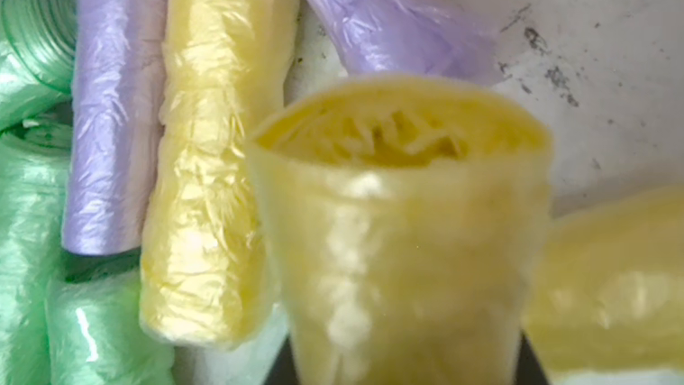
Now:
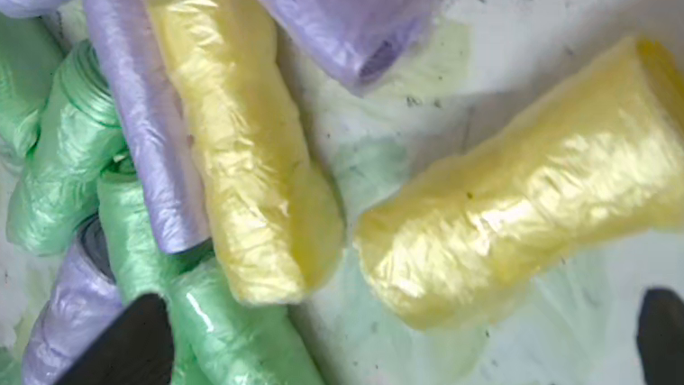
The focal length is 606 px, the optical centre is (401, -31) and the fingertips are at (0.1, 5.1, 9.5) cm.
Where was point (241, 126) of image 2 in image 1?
[237, 134]
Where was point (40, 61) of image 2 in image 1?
out of view
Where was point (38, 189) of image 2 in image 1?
out of view
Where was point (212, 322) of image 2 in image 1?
[98, 350]
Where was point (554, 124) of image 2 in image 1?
[594, 235]
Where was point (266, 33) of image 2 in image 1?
[288, 46]
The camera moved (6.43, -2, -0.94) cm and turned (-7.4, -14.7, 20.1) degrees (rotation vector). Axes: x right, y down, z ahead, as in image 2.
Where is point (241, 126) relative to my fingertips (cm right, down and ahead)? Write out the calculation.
Match in image 1: (237, 134)
Lens distortion: small
Without the rotation = (237, 134) rotated by (7.4, 14.7, -20.1) degrees = (445, 68)
Shift in x = 445 - 241 = 204 px
Pixels from centre = 445 - 401 = 44 px
Depth = (focal length * move right - pixels from centre * move ahead) / shift = (606 * 6.43 - 44 * (-0.94)) / 204 = (3896.58 - (-41.36)) / 204 = 3937.94 / 204 = 19.3 cm
Right of the camera ~ -5.1 cm
Down from the camera ~ 4.7 cm
From the fingertips = (right, down, depth) - fingertips = (-5.1, 4.7, 19.3) - (0.1, 5.1, 9.5) = (-5.2, -0.4, 9.8) cm
If I closed now, would that point be between the fingertips? no
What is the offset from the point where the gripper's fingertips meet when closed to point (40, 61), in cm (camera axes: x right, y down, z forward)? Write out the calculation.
Match in image 1: out of view, so can't triangulate
Estimated depth ~ 26.7 cm
Right of the camera ~ -15.9 cm
Down from the camera ~ 3.8 cm
From the fingertips = (right, down, depth) - fingertips = (-15.9, 3.8, 26.7) - (0.1, 5.1, 9.5) = (-16.0, -1.3, 17.2) cm
If I closed now, would that point be between the fingertips? no
